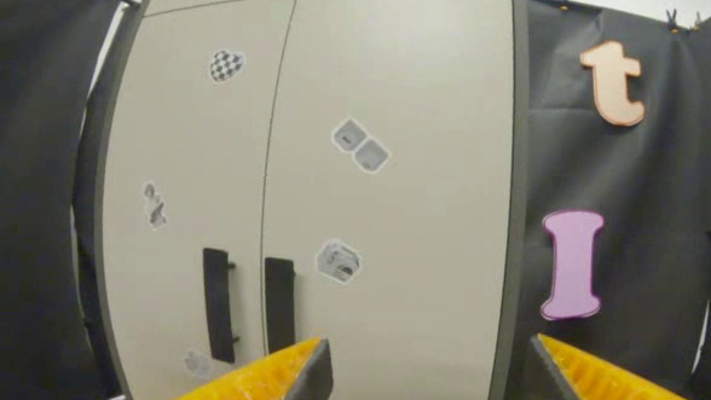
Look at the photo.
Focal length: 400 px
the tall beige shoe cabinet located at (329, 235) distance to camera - 38.9 cm
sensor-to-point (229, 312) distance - 37.4 cm
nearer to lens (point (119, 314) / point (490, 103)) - point (490, 103)
